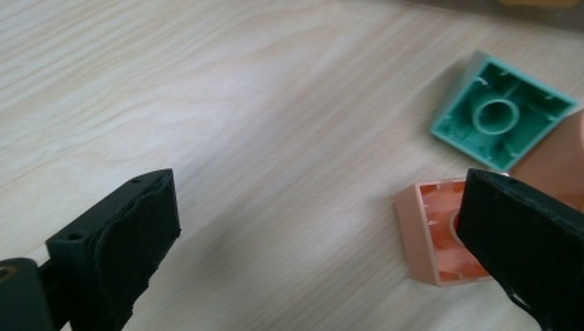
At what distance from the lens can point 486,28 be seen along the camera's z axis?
140 millimetres

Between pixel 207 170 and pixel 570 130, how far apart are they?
12.7cm

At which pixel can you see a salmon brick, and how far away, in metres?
(442, 235), 0.092 metres

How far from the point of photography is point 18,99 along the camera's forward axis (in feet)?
0.418

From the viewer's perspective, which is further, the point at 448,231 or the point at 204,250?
the point at 204,250

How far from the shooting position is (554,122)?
0.324ft

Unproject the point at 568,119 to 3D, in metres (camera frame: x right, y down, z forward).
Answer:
(0.092, -0.015, 0.098)

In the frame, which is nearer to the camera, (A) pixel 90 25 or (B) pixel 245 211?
(B) pixel 245 211

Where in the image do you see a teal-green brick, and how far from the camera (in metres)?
(503, 112), 0.109 metres

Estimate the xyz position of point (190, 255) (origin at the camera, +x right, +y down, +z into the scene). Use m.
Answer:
(-0.038, 0.034, 0.111)

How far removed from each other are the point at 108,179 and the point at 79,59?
0.059 m

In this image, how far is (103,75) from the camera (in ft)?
0.430

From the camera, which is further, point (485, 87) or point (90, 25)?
point (90, 25)

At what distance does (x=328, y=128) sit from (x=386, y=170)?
0.095ft

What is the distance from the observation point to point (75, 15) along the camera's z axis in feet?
0.456

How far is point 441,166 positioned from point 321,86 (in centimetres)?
6.0

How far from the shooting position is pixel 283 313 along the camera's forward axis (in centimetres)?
10.6

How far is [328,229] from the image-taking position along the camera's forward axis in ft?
0.376

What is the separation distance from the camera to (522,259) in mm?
70
